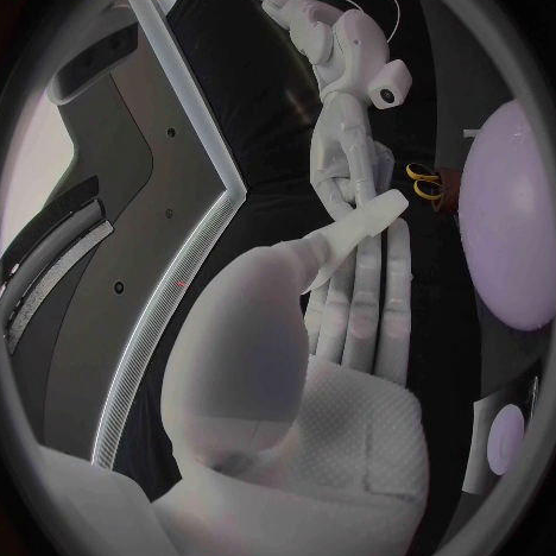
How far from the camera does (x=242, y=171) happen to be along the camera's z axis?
1411 millimetres

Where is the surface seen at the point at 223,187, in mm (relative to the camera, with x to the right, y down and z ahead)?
(-503, -673, 1357)

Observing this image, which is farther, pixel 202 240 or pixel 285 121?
pixel 202 240

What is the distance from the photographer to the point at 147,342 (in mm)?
1000

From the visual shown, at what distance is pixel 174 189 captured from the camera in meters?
1.030

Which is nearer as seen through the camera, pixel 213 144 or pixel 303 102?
pixel 303 102

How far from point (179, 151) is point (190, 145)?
102 mm

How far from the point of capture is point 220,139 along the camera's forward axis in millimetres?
1190

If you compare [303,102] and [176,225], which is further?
[176,225]

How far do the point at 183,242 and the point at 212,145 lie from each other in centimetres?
72.4

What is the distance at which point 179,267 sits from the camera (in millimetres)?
1171

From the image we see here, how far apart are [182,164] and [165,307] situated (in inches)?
36.18

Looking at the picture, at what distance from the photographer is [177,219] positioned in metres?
1.108

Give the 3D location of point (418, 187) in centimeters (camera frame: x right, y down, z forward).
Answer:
(28.4, -14.8, 23.0)

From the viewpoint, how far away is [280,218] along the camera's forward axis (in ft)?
3.518

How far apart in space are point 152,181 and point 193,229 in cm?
46.3

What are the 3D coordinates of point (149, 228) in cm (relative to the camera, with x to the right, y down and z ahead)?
(-94.6, -28.8, 94.1)

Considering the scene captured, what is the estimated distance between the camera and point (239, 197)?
4.860ft

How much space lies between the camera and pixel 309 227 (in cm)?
88.9

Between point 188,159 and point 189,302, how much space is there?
36.08 inches

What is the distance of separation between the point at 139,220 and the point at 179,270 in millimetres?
451
